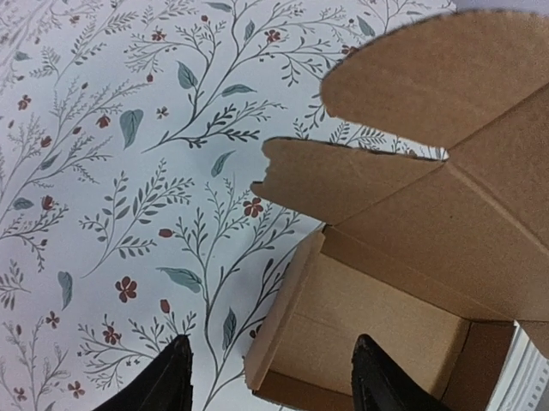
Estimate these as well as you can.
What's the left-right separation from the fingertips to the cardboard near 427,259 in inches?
3.0 inches to the right
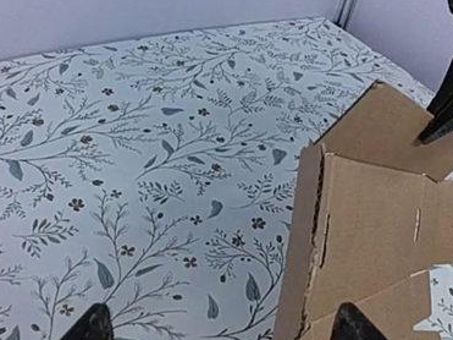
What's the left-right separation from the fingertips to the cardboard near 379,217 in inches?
4.1 inches to the right
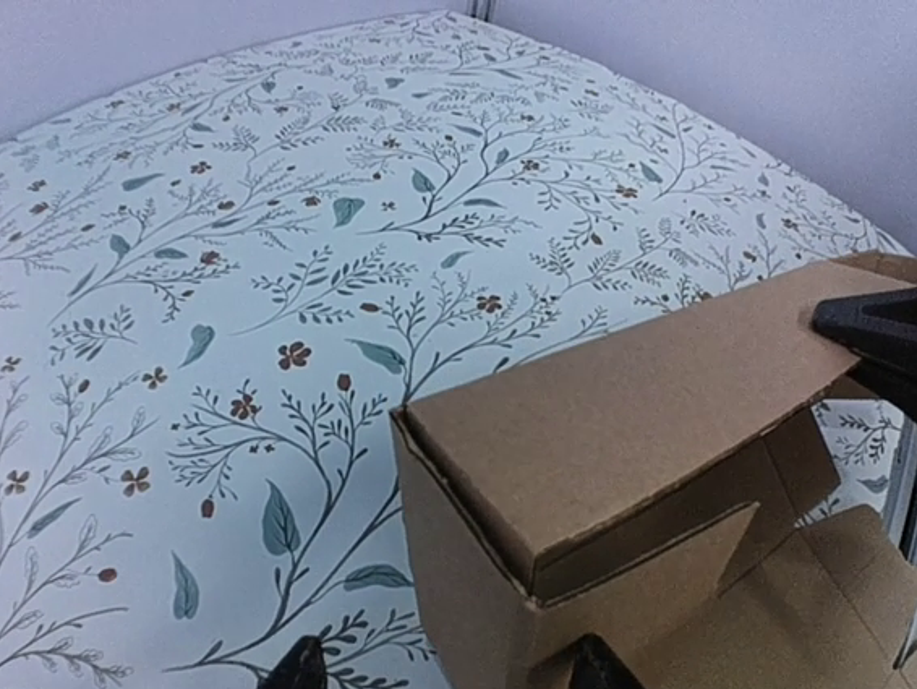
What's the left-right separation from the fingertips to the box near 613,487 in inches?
1.1 inches to the right
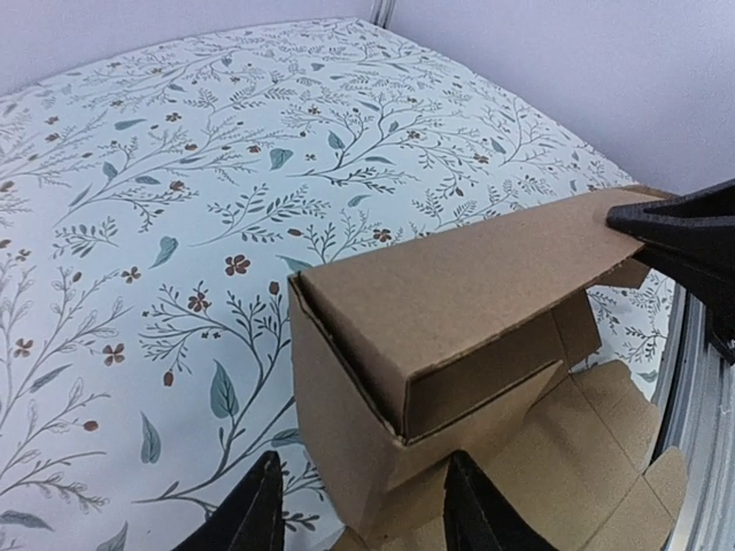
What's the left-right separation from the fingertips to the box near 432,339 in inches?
0.5 inches to the right
